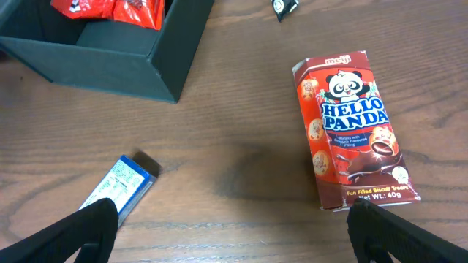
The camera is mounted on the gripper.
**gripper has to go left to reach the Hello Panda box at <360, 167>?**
no

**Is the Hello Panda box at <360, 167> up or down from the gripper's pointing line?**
down

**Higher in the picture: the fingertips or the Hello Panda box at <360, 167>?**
the Hello Panda box at <360, 167>

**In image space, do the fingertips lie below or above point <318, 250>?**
above

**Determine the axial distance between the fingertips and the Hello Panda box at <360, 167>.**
8.8 centimetres

